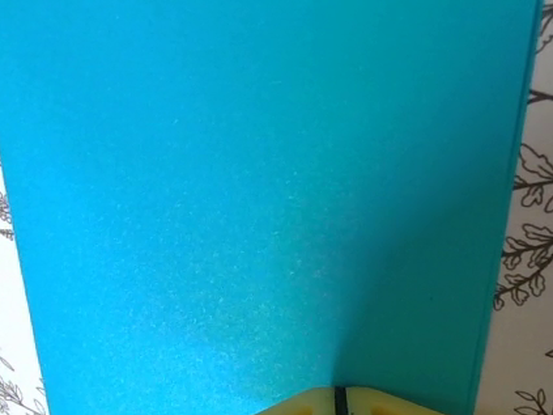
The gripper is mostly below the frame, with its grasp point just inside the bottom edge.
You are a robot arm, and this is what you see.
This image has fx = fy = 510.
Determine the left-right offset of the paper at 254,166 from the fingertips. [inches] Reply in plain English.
0.6 in left, more or less.
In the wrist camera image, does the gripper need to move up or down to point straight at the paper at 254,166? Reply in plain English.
Should be up.
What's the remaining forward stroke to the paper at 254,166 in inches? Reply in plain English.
Looks like 0.3 in.
